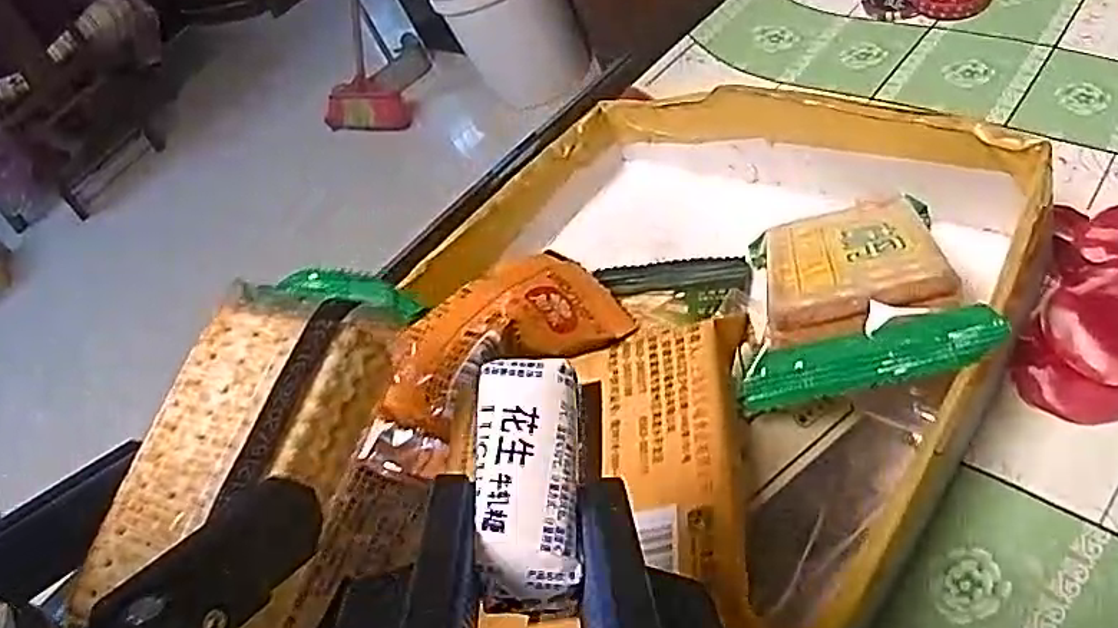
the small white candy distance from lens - 11 cm
